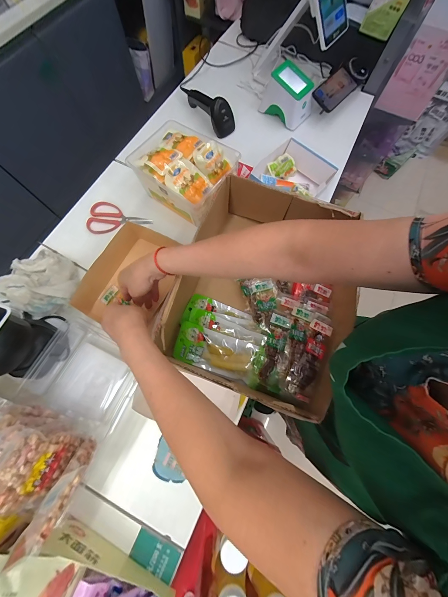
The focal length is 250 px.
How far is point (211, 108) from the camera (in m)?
0.681
